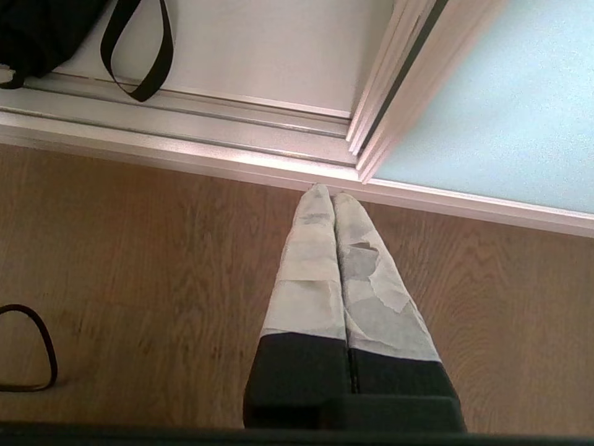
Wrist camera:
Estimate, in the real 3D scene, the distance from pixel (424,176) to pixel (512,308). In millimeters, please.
309 millimeters
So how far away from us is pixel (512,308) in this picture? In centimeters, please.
65.6 centimeters
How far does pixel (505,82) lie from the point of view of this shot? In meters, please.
0.285 meters
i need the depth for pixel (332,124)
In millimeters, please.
605 millimeters
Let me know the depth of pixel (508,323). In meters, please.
0.652 meters
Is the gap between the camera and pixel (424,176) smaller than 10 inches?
nope
